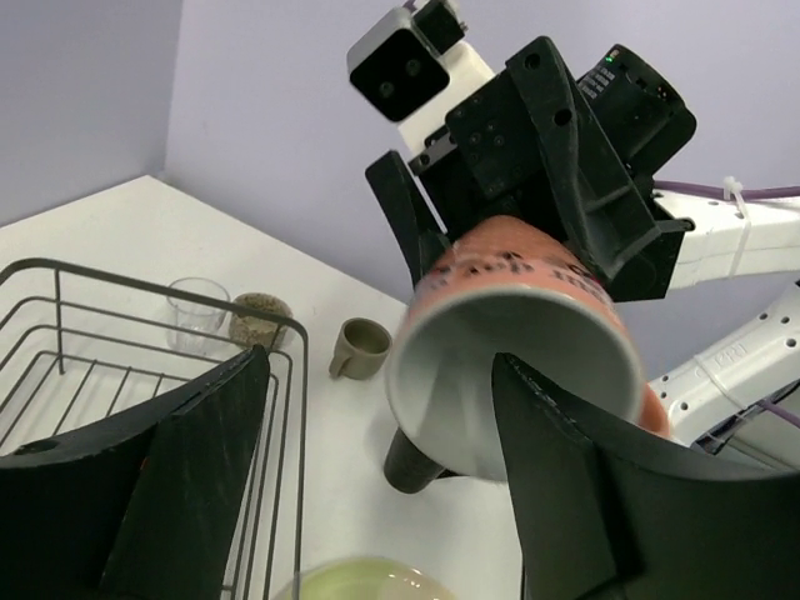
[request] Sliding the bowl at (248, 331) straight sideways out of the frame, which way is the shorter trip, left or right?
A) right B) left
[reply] B
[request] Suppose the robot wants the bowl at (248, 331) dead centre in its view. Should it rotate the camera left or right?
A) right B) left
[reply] B
